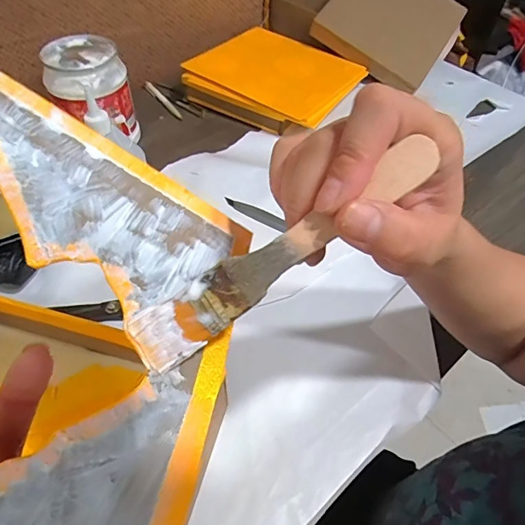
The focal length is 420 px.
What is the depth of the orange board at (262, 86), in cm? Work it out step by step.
Edge pixels: (181, 63), (366, 74)
Physical size ≈ 32.7 cm
Apparent size = sqrt((366 - 181)^2 + (74 - 63)^2) = 185 px
Distance from the camera = focal length * physical size / apparent size = 420 * 32.7 / 185 = 74.2 cm
